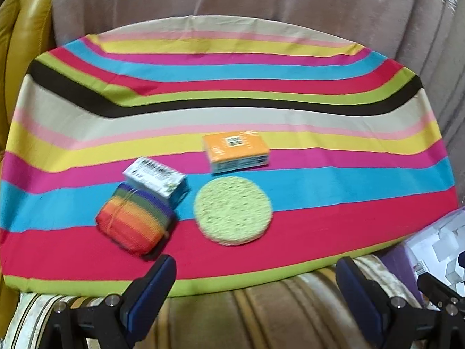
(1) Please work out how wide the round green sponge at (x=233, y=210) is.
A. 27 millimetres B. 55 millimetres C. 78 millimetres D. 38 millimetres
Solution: C
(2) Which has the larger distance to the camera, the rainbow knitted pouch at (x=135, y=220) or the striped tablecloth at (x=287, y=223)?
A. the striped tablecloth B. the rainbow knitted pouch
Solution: A
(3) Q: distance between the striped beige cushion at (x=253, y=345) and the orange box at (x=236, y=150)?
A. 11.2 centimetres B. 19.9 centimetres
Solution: B
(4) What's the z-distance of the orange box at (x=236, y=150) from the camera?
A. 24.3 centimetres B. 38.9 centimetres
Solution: A
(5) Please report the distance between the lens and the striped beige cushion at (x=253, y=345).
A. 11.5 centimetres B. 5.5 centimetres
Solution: A
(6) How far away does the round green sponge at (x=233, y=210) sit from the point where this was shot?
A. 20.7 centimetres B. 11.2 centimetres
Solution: A
